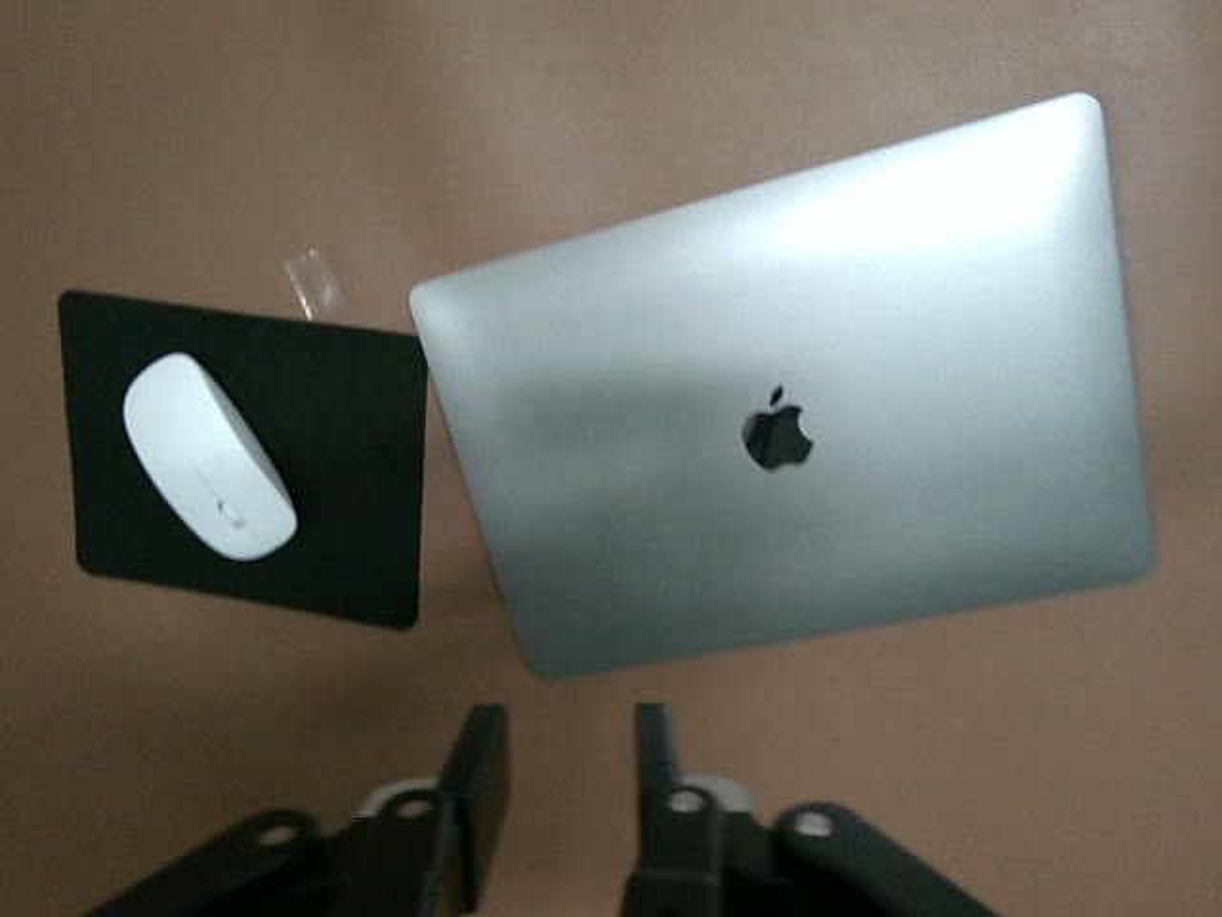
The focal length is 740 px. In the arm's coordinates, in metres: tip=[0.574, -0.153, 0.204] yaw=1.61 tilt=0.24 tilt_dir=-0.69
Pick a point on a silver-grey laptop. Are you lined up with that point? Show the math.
Silver-grey laptop: at (825, 400)
Spot straight below the gripper: (662, 486)
Offset right in the image ~ 0.074 m
Offset up in the image ~ 0.041 m
Image right, in the arm's axes = (cos(yaw), sin(yaw)) = (cos(1.61), sin(1.61)) = (-0.039, 0.999)
Image up, in the arm's axes = (-sin(yaw), cos(yaw)) = (-0.999, -0.039)
Move = offset right * image right + offset up * image up = 0.074 * (-0.039, 0.999) + 0.041 * (-0.999, -0.039) = (-0.044, 0.072) m
Goal = tip + move = (0.574, -0.153) + (-0.044, 0.072) = (0.530, -0.081) m
Length of the move = sqrt((-0.044)**2 + 0.072**2) = 0.084 m
Lined up (within 0.02 m)? 0.084 >= 0.02, so no
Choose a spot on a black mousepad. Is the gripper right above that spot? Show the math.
Black mousepad: at (329, 396)
Spot straight below the gripper: (662, 486)
Offset right in the image ~ -0.172 m
Offset up in the image ~ 0.041 m
Image right, in the arm's axes = (cos(yaw), sin(yaw)) = (cos(1.61), sin(1.61)) = (-0.039, 0.999)
Image up, in the arm's axes = (-sin(yaw), cos(yaw)) = (-0.999, -0.039)
Move = offset right * image right + offset up * image up = -0.172 * (-0.039, 0.999) + 0.041 * (-0.999, -0.039) = (-0.034, -0.173) m
Goal = tip + move = (0.574, -0.153) + (-0.034, -0.173) = (0.540, -0.326) m
Length of the move = sqrt((-0.034)**2 + (-0.173)**2) = 0.176 m
Lined up (within 0.02 m)? 0.176 >= 0.02, so no
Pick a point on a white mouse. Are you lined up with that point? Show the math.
White mouse: at (205, 463)
Spot straight below the gripper: (662, 486)
Offset right in the image ~ -0.231 m
Offset up in the image ~ 0.010 m
Image right, in the arm's axes = (cos(yaw), sin(yaw)) = (cos(1.61), sin(1.61)) = (-0.039, 0.999)
Image up, in the arm's axes = (-sin(yaw), cos(yaw)) = (-0.999, -0.039)
Move = offset right * image right + offset up * image up = -0.231 * (-0.039, 0.999) + 0.010 * (-0.999, -0.039) = (-0.001, -0.231) m
Goal = tip + move = (0.574, -0.153) + (-0.001, -0.231) = (0.573, -0.384) m
Length of the move = sqrt((-0.001)**2 + (-0.231)**2) = 0.231 m
Lined up (within 0.02 m)? 0.231 >= 0.02, so no
